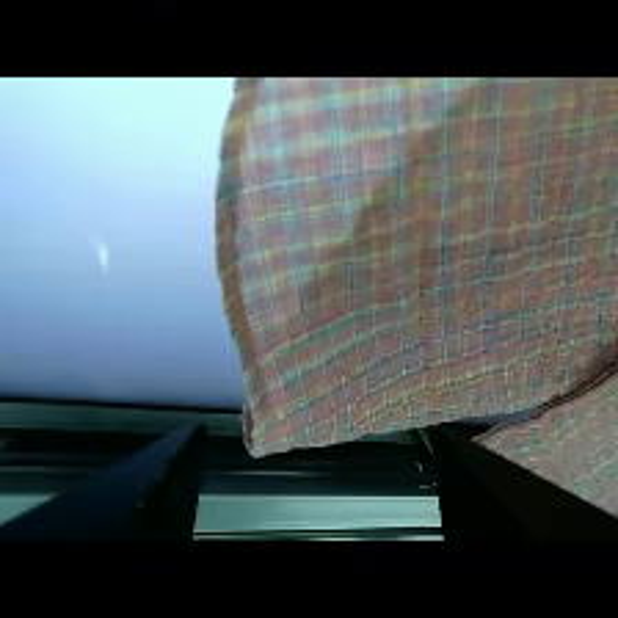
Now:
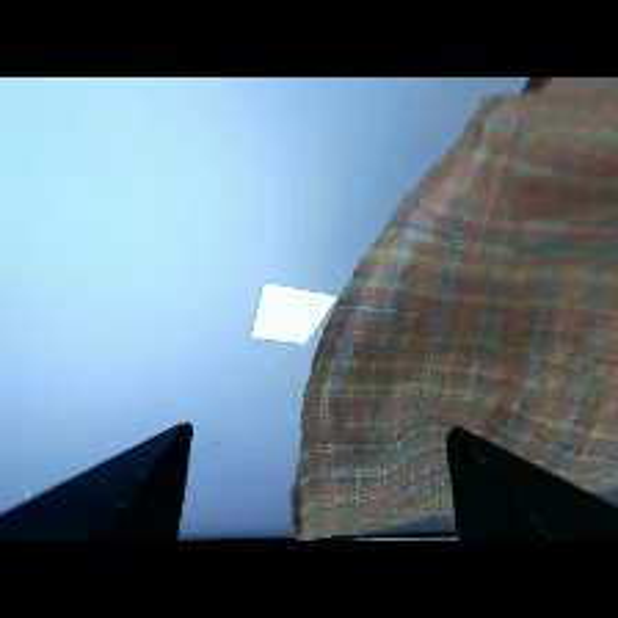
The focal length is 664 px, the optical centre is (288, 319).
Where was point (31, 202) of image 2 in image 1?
[126, 102]
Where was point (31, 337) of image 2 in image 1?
[122, 234]
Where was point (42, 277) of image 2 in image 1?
[134, 177]
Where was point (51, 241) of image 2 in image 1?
[144, 142]
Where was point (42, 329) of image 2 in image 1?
[132, 227]
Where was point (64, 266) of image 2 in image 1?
[156, 167]
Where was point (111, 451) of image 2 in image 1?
[191, 338]
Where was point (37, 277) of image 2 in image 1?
[129, 177]
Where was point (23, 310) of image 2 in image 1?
[115, 208]
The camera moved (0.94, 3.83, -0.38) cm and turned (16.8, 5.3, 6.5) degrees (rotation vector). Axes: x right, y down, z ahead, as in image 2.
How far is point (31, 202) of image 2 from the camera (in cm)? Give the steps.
Same point in image 1: (126, 102)
Lens distortion: small
With the camera's turn undone = (126, 102) rotated by (-16.8, -5.3, -6.5) degrees = (56, 323)
Shift in y = 323 - 202 = 121 px
Pixels from centre = 323 - 319 = 4 px
Depth = (focal length · move down - pixels from centre · move ahead) / shift = (664 · 3.83 - 4 · (-0.38)) / 121 = (2543.12 - (-1.52)) / 121 = 2544.64 / 121 = 21.0 cm
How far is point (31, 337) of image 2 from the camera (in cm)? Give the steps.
Same point in image 1: (122, 234)
Lens distortion: small
With the camera's turn undone = (122, 234) rotated by (-16.8, -5.3, -6.5) degrees = (55, 454)
Shift in y = 454 - 337 = 117 px
Pixels from centre = 454 - 319 = 135 px
Depth = (focal length · move down - pixels from centre · move ahead) / shift = (664 · 3.83 - 135 · (-0.38)) / 117 = (2543.12 - (-51.3)) / 117 = 2594.42 / 117 = 22.2 cm
